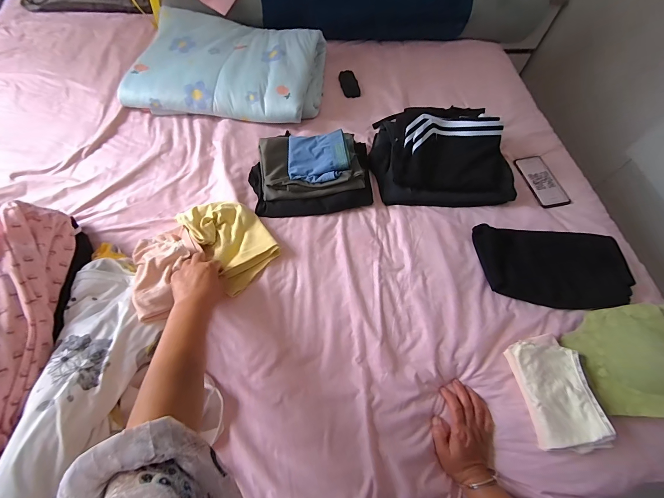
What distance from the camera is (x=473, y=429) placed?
51.0 cm

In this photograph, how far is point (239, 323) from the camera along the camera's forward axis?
0.56 metres

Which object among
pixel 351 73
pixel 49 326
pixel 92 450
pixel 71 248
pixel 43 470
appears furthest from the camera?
pixel 351 73

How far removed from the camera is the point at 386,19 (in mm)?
1068

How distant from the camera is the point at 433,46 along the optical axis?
105.5 centimetres

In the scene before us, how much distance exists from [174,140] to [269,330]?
576mm

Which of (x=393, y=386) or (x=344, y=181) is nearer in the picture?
(x=393, y=386)

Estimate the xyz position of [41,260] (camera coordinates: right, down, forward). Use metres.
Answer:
(-0.502, 0.020, 0.511)

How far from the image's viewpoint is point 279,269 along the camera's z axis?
0.61m

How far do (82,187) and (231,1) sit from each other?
0.70 metres

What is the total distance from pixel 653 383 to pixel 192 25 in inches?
53.86

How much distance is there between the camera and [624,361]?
512 millimetres

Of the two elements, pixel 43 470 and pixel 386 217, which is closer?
pixel 43 470

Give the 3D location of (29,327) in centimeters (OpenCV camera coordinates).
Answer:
(-44.9, 11.6, 43.9)

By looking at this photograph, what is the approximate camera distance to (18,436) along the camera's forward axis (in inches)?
14.40

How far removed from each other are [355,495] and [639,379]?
50.8 cm

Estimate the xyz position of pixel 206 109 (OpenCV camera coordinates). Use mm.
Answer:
(-339, -378, 800)

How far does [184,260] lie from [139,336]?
0.483ft

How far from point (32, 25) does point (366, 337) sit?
58.79 inches

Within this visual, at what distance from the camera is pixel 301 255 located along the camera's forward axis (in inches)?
24.85

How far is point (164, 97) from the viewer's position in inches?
31.24

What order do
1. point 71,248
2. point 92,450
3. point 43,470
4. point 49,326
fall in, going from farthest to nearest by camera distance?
point 71,248
point 49,326
point 43,470
point 92,450

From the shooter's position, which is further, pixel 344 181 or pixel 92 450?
pixel 344 181
